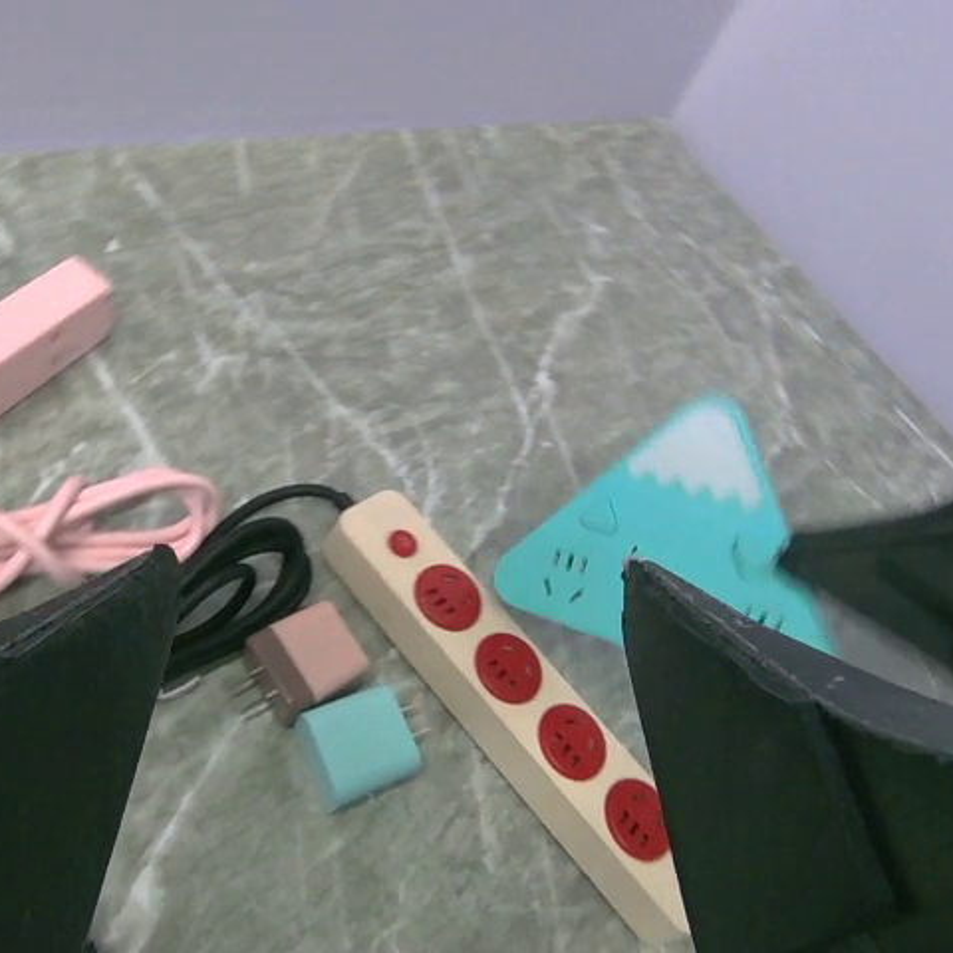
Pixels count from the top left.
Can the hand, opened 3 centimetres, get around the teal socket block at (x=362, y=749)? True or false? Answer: False
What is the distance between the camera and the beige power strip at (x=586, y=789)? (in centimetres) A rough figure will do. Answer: ~35 centimetres
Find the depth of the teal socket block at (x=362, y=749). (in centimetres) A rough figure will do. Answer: ~34 centimetres
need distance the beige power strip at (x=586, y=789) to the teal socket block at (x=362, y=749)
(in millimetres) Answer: ~106 millimetres
